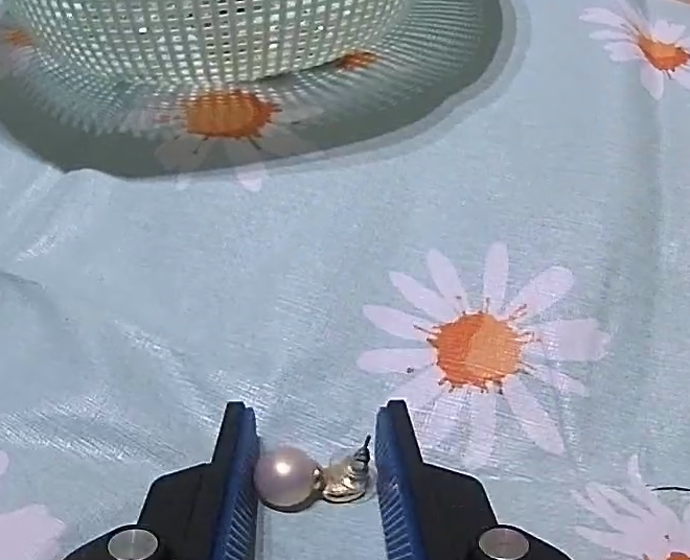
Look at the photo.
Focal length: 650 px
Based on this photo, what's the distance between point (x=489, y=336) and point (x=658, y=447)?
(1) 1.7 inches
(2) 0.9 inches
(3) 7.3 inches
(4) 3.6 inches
(1) 1.7 inches
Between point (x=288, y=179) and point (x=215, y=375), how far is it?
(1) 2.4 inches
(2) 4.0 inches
(1) 2.4 inches
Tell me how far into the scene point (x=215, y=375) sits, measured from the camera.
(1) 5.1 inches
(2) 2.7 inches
(1) 5.1 inches
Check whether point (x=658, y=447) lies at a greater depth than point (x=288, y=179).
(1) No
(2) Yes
(1) No
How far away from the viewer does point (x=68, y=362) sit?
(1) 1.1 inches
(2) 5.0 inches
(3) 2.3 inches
(2) 5.0 inches
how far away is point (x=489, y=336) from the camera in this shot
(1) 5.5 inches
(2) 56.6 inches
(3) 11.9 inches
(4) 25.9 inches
(1) 5.5 inches
